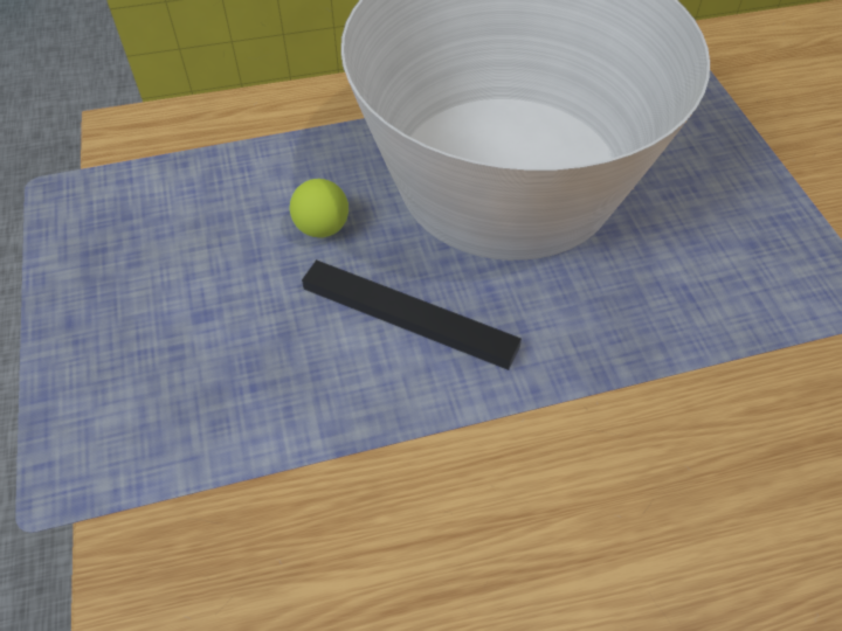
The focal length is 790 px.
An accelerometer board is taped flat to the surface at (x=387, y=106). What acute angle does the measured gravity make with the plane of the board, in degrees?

16

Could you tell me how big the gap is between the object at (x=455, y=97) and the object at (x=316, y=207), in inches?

1.2

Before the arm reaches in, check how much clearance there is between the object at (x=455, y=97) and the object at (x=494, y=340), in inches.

1.8

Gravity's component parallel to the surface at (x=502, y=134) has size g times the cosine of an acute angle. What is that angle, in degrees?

90

